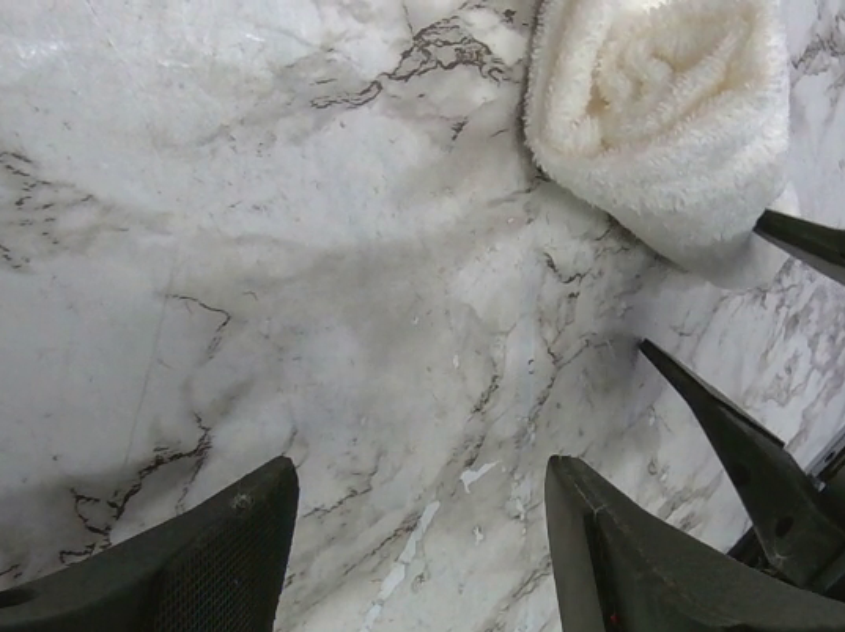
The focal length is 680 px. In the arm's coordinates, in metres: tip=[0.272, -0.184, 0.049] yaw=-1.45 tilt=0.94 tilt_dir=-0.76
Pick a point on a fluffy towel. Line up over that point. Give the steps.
Fluffy towel: pixel (656, 95)
Going straight down, the gripper lands at: (309, 423)
Gap right in the picture ≈ 0.115 m
Gap up in the picture ≈ 0.083 m
Picture right, in the arm's axes = (cos(yaw), sin(yaw)) = (cos(-1.45), sin(-1.45)) = (0.121, -0.993)
Picture up, in the arm's axes = (-sin(yaw), cos(yaw)) = (0.993, 0.121)
Move = gap right × picture right + gap up × picture up = 0.115 × (0.121, -0.993) + 0.083 × (0.993, 0.121) = (0.096, -0.104) m
Goal = tip + move = (0.272, -0.184) + (0.096, -0.104) = (0.368, -0.288) m
Distance to move = √(0.096² + (-0.104)²) = 0.142 m
Lined up before moving (within 0.02 m)? 0.142 ≥ 0.02, so no
